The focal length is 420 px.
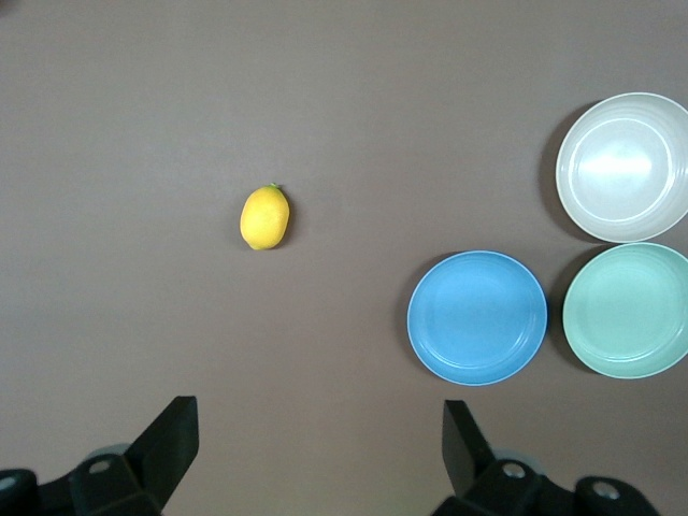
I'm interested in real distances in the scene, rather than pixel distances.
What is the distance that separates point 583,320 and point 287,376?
17.48 inches

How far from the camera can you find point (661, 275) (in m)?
0.58

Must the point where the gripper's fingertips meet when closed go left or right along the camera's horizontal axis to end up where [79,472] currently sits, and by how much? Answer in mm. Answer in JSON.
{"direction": "left", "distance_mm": 56}

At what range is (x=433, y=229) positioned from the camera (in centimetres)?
60.0

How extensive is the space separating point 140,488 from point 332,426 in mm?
594

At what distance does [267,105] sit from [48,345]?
0.50 meters

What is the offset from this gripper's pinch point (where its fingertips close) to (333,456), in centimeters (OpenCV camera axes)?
(-1.1, 24.5, 49.3)

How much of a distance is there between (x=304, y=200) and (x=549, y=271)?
1.212ft

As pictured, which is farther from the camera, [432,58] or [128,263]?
[128,263]

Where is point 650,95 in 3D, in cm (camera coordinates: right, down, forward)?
(39.5, -21.8, 53.7)

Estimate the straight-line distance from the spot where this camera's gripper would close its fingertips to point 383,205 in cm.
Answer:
46.0

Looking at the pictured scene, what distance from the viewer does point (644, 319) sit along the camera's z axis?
1.952 feet

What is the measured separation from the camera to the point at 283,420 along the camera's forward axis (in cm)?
65.1

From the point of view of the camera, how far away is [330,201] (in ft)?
1.96

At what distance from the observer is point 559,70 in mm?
561

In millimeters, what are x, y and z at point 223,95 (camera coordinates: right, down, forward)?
(-174, -235, 581)

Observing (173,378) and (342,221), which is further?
(173,378)

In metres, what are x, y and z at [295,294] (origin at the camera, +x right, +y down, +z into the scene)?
(-0.078, 0.047, 0.621)

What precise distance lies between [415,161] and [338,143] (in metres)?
0.11

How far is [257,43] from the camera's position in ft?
1.87

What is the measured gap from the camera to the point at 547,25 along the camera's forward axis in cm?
55.3

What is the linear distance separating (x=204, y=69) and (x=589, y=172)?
55.3 cm

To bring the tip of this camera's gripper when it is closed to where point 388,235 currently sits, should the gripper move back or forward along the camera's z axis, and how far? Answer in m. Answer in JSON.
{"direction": "forward", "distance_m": 0.439}

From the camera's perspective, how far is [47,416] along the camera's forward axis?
664 millimetres
